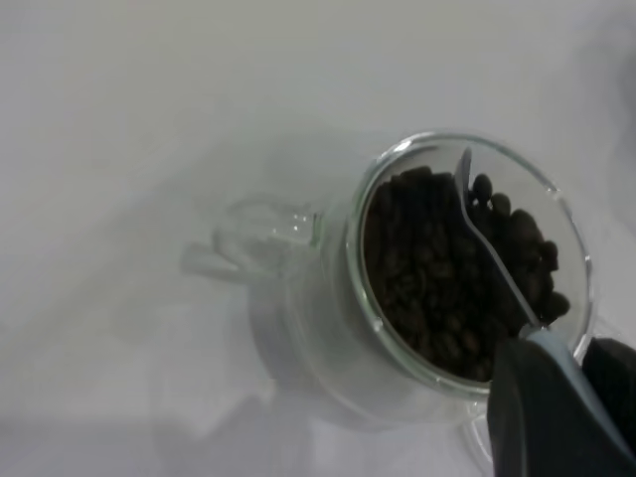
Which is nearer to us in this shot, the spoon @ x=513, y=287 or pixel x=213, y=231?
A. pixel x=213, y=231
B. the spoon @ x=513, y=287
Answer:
B
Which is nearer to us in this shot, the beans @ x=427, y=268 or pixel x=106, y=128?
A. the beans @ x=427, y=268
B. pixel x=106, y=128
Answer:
A
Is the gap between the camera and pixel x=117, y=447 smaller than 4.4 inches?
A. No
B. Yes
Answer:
A
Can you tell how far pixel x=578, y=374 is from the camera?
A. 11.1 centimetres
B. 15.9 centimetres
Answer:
A
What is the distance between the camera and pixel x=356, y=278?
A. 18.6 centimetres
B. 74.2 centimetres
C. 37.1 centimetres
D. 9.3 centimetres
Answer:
A
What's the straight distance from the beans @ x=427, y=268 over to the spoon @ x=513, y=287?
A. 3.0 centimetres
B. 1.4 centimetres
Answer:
A
